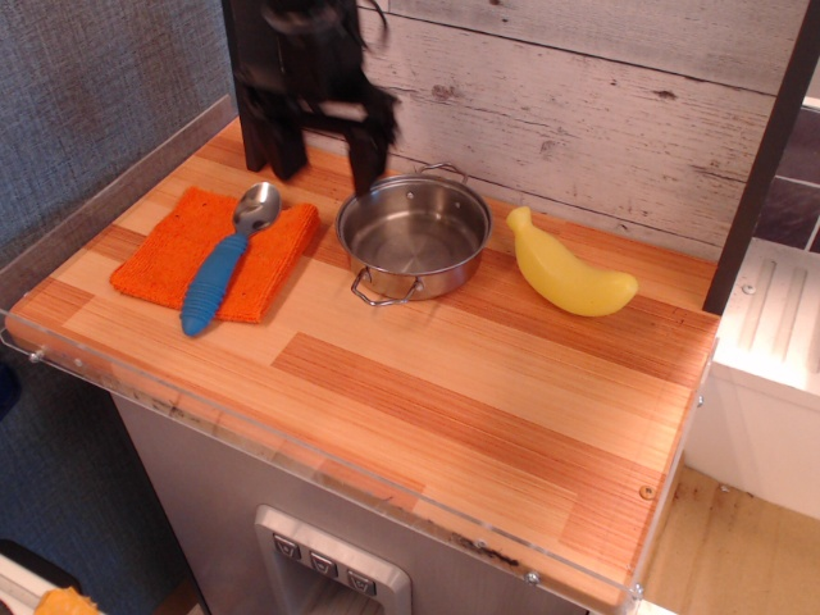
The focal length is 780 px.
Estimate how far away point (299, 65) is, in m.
0.423
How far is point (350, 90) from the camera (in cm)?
43.5
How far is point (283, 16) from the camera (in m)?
0.403
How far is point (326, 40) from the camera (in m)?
0.415
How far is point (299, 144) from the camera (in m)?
0.495
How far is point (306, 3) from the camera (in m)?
0.396
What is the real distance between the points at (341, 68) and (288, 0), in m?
0.052
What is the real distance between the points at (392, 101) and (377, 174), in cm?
6.4
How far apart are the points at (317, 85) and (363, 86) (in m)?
0.027
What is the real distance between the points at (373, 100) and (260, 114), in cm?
7.4
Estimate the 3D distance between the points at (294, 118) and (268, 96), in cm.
1.9
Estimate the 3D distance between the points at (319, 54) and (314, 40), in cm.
0.9
